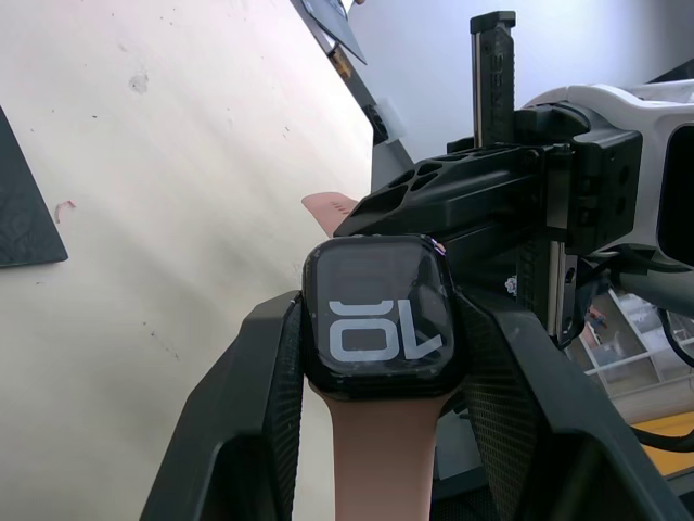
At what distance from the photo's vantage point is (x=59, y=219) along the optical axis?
12.8 cm

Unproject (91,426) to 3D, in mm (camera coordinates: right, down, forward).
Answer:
(-67, 44, 111)

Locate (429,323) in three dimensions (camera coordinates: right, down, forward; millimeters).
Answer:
(16, 13, 86)

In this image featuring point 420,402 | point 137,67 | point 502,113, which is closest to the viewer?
point 420,402

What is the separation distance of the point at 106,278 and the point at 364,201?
0.084 m

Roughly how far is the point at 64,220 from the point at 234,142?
0.367 ft

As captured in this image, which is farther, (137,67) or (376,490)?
(137,67)

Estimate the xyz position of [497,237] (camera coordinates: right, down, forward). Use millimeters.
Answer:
(42, -6, 119)

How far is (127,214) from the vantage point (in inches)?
5.85

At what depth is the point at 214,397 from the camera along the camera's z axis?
0.202ft

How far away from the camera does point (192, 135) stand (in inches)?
7.81

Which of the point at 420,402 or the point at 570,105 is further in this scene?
the point at 570,105

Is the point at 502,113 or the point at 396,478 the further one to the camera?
the point at 502,113

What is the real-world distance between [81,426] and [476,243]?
0.371ft

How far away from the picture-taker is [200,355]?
0.487 ft

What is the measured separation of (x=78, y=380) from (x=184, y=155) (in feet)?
0.353

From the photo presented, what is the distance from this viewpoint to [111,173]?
5.93 inches

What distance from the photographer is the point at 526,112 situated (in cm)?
13.0

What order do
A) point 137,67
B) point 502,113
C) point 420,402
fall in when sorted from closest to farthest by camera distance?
point 420,402
point 502,113
point 137,67

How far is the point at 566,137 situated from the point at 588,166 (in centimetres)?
1.9

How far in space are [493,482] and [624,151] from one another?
0.096 meters

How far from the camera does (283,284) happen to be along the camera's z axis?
0.207 metres

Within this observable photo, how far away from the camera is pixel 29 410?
102mm
